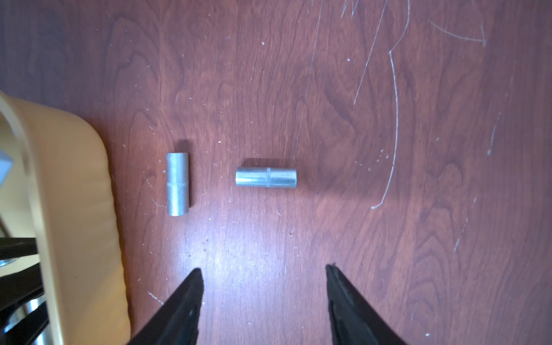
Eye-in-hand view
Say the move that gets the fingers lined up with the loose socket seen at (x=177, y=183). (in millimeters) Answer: 74 to the left / 11 up
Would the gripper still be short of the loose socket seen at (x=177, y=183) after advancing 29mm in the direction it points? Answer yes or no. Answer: yes
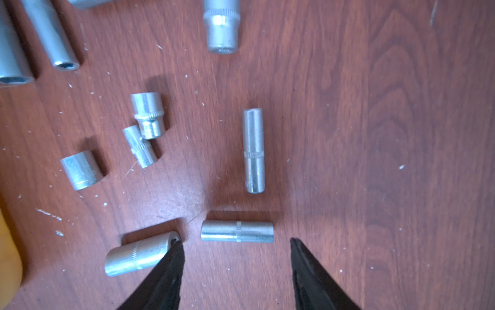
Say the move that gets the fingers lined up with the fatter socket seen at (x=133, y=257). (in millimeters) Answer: 69 to the left / 17 down
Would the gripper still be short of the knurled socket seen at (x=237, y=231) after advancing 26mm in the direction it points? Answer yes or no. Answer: no
